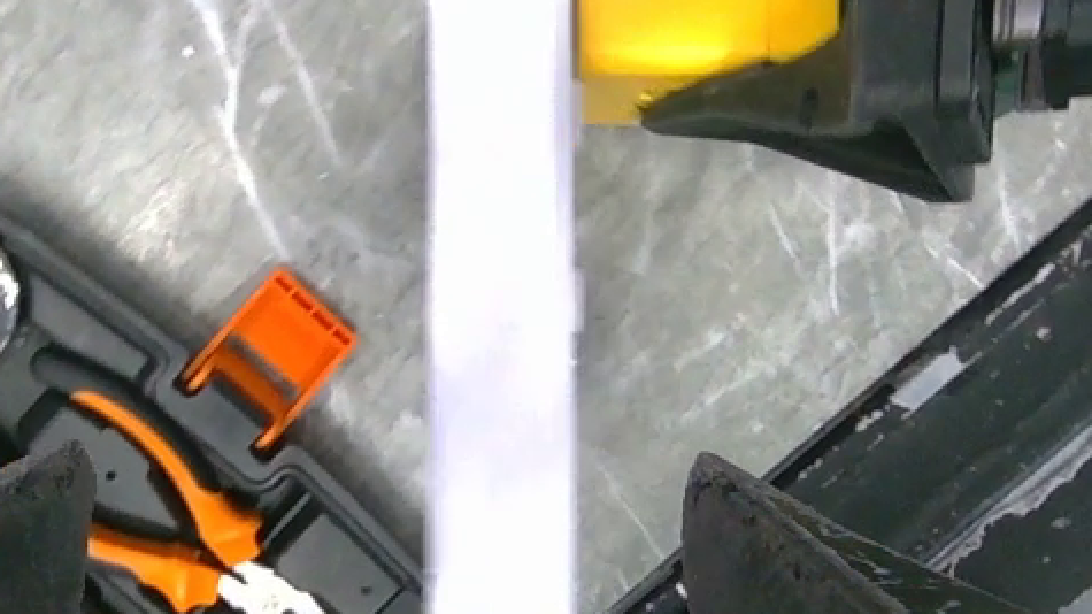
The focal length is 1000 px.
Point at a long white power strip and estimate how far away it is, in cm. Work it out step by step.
Pixel: (500, 546)
Edge pixels: (432, 223), (574, 224)
Apparent span = sqrt((574 - 432)^2 + (224 - 223)^2) = 142 px
Real span ≈ 3.0 cm
Distance from the camera = focal length * real span / apparent span = 1000 * 3.0 / 142 = 21.1 cm
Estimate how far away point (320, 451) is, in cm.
34.4
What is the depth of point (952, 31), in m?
0.15
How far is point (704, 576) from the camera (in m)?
0.14
